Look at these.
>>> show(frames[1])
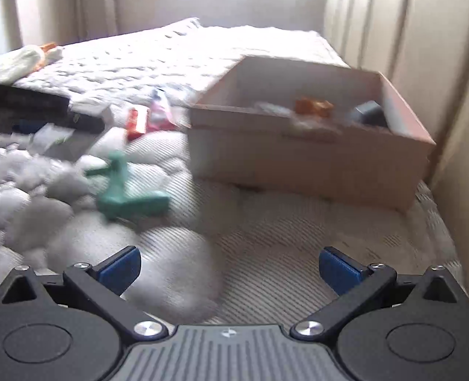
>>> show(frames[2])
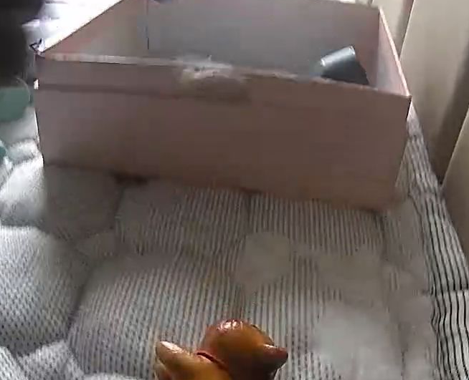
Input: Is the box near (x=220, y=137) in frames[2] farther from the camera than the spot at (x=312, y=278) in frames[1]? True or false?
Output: True.
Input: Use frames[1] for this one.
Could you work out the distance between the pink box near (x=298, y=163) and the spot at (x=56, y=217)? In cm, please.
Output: 21.0 cm.
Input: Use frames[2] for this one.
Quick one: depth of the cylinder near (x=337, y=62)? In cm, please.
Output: 34.5 cm.
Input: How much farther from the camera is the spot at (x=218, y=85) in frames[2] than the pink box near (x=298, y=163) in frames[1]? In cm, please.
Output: 5.5 cm.
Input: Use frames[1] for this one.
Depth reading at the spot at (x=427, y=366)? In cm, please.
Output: 3.7 cm.
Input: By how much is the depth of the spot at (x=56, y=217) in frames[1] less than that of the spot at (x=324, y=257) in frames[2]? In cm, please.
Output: 5.1 cm.
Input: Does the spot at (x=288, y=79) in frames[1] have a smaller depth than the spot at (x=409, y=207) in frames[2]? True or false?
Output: False.
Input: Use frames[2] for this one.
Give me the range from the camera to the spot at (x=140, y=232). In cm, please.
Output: 26.6 cm.
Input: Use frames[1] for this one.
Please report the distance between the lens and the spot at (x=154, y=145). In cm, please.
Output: 28.6 cm.
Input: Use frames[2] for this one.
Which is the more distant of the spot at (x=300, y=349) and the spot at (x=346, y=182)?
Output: The spot at (x=346, y=182).
